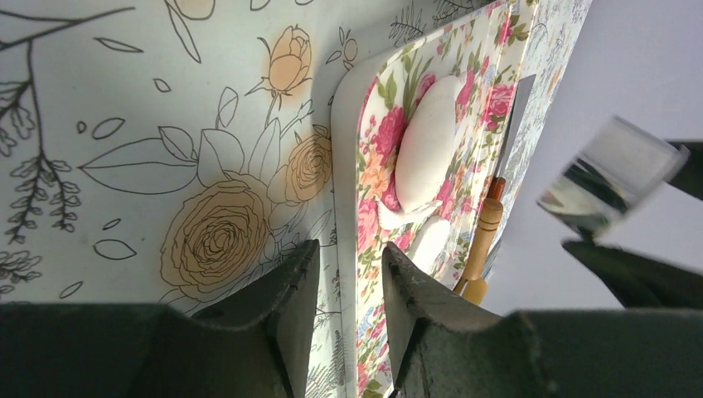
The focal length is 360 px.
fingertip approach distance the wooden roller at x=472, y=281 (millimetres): 160
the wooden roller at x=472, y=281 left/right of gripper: right
